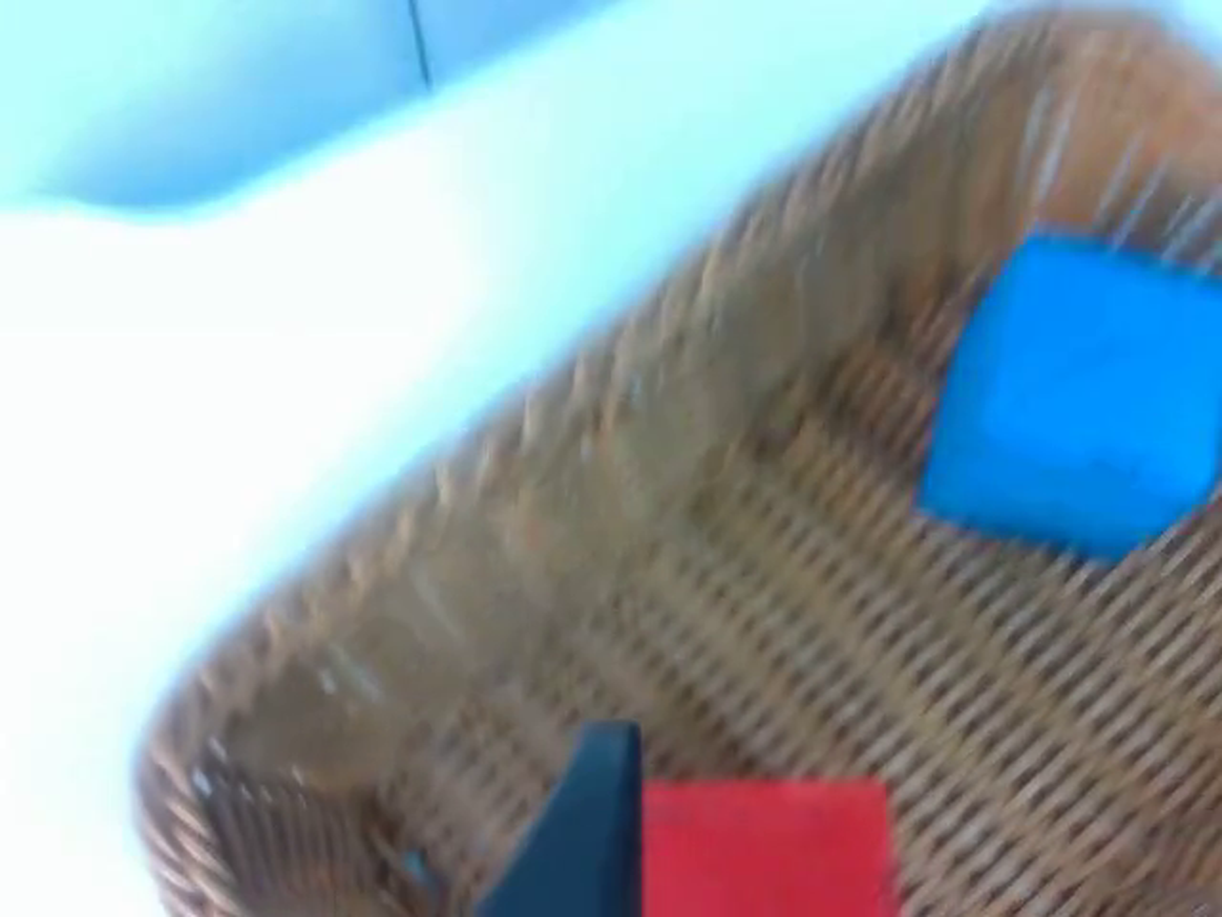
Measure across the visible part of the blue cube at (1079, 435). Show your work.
Physical size ≈ 6.7 cm
Endpoints: (1053, 541), (1124, 257)
Size in pixels = √((1124 - 1053)² + (541 - 257)²) = 293 px
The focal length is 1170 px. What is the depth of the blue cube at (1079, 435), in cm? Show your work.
Depth = focal length · physical size / size in pixels = 1170 · 6.7 / 293 = 26.8 cm
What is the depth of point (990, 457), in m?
0.255
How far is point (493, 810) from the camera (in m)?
0.271
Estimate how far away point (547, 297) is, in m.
0.323
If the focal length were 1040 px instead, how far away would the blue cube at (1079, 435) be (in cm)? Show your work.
Depth = focal length · physical size / size in pixels = 1040 · 6.7 / 293 = 23.8 cm
